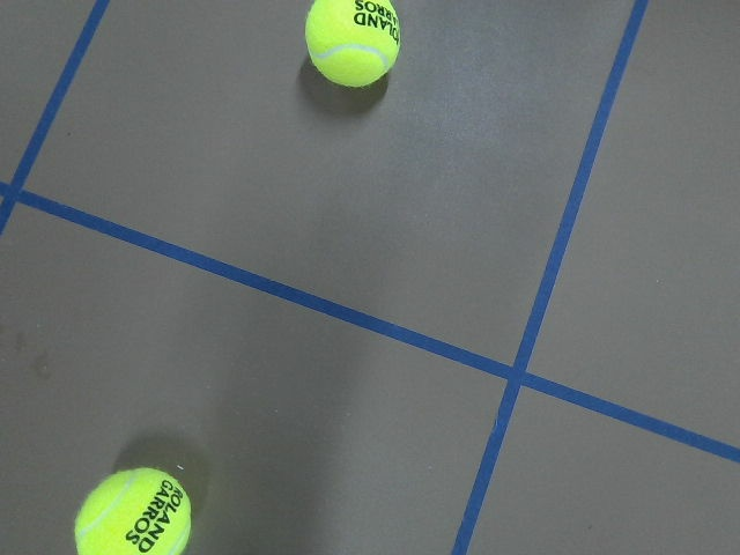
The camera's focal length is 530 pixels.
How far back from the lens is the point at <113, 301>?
15.5 inches
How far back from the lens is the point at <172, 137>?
16.1 inches
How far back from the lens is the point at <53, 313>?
15.4 inches
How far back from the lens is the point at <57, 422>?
15.1 inches
